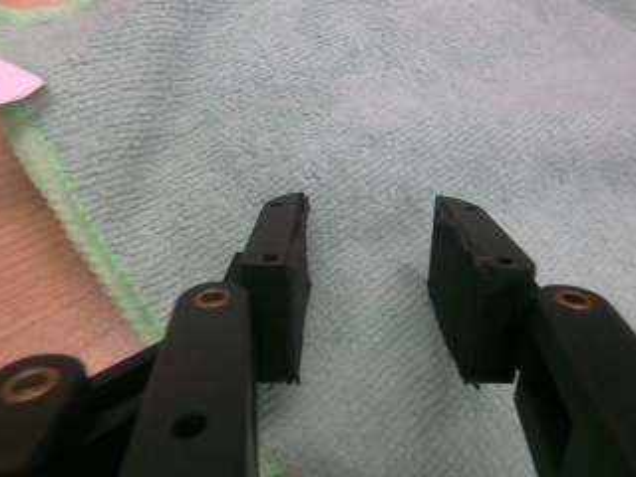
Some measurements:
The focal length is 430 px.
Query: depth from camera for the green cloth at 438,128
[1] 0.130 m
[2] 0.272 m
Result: 1
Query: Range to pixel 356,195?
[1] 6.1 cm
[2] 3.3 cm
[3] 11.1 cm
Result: 3
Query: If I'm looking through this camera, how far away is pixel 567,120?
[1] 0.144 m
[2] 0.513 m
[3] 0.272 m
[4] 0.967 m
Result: 1
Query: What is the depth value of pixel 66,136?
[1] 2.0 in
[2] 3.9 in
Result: 2
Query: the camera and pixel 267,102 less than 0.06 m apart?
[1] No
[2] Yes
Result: 1
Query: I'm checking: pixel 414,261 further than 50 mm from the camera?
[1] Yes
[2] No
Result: 1
